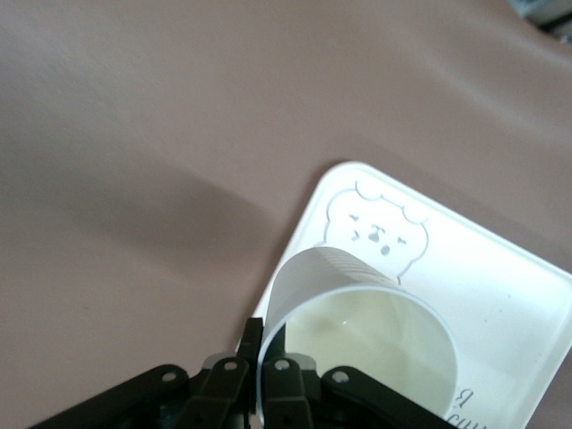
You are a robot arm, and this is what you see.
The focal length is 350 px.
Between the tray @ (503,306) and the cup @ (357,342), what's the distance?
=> I get 8.9 in.
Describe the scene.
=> A black gripper is holding the rim of a white cup above a white tray with a cartoon animal face drawn on it. The tray rests on a plain brownish surface. A small part of another object shows in the top right corner.
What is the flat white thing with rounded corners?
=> It is a tray.
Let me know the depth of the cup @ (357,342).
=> It's roughly 7.7 in from the lens.
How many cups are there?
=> There is one cup.
